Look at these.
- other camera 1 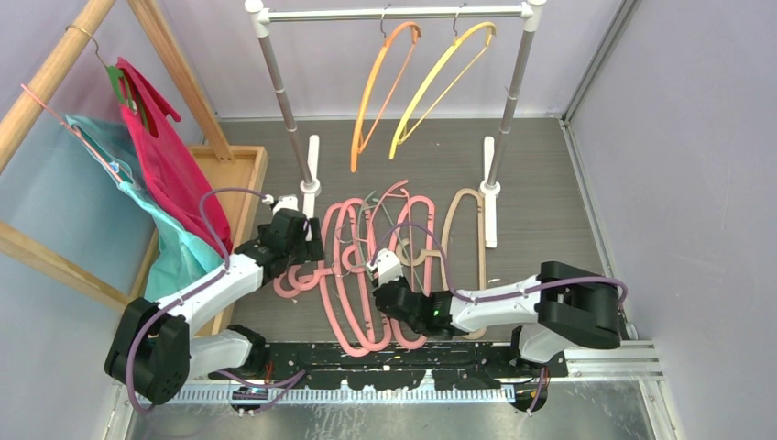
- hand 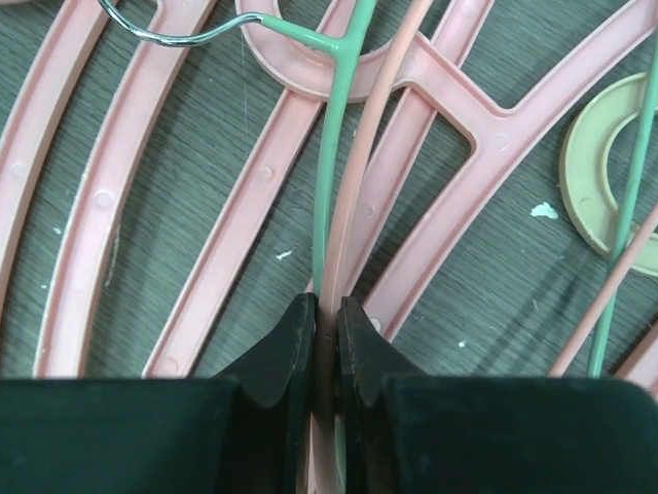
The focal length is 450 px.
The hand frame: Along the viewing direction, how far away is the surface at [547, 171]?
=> The depth is 17.9 centimeters.
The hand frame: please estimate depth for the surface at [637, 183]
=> Its depth is about 17.2 centimeters.
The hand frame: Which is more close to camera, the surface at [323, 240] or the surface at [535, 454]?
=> The closer one is the surface at [535, 454].
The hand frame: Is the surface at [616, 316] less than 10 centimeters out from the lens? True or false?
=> false
